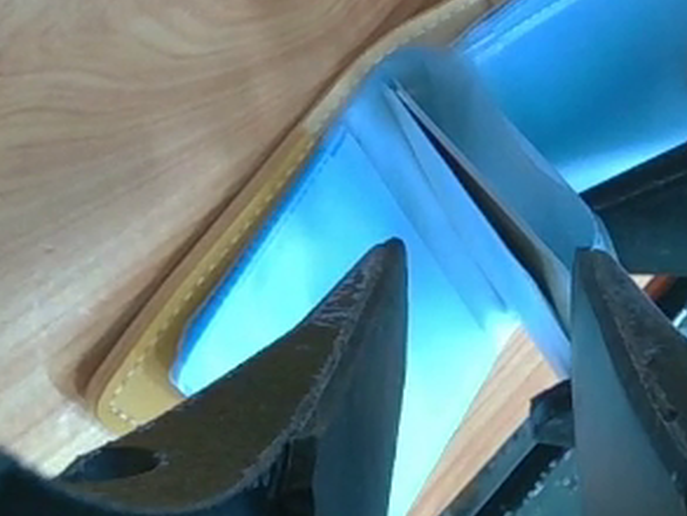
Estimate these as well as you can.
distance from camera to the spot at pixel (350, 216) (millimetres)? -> 188 mm
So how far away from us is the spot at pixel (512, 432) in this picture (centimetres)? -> 30.1 cm
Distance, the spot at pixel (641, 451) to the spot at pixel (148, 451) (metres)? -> 0.037 m
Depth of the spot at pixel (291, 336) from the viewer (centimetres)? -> 10.7 cm
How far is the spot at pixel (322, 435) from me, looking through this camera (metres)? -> 0.082 m
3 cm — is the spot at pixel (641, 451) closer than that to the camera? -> no
